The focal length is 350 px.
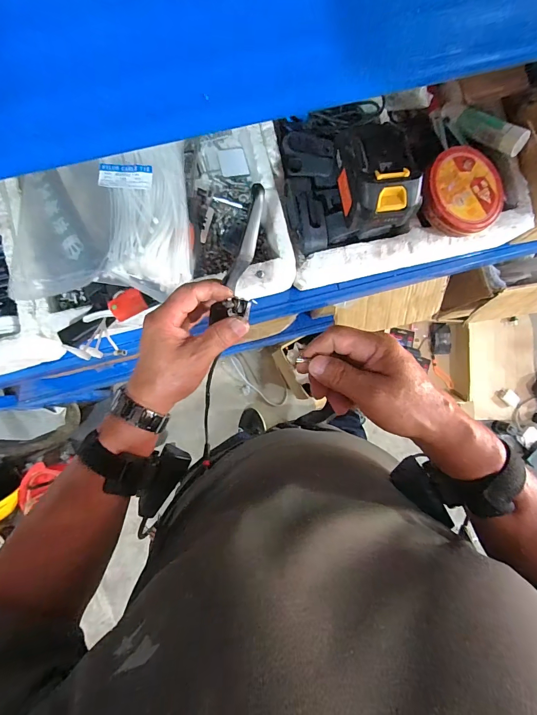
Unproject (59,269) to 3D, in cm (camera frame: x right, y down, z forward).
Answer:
(-24.3, -10.3, 40.7)

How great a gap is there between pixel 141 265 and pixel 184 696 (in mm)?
346

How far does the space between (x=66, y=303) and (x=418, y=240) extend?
44.1cm

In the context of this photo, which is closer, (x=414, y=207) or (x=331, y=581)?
(x=331, y=581)

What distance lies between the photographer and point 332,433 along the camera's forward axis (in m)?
0.422

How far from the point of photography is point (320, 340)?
29.9 centimetres

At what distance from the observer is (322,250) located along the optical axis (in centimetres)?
42.9

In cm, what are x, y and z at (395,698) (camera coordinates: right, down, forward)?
(5.3, 14.3, 14.6)

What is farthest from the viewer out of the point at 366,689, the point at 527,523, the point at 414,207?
the point at 414,207

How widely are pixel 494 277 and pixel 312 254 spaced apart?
40.6 cm

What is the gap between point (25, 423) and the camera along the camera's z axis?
0.916 meters

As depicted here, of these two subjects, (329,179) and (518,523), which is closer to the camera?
(518,523)

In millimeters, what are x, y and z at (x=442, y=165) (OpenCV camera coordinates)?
(200, -221, 403)

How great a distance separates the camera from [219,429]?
1316mm

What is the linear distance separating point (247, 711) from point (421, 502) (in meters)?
0.223

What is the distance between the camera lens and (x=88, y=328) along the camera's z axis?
0.393m

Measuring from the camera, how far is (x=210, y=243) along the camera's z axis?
1.532 ft

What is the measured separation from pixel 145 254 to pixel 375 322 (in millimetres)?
445

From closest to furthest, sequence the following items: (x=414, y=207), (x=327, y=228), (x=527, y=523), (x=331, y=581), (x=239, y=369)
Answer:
(x=331, y=581), (x=527, y=523), (x=414, y=207), (x=327, y=228), (x=239, y=369)

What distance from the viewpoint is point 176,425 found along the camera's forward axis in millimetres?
1313

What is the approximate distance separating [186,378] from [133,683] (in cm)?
20.8

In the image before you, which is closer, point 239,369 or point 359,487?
point 359,487

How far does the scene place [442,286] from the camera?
0.638m
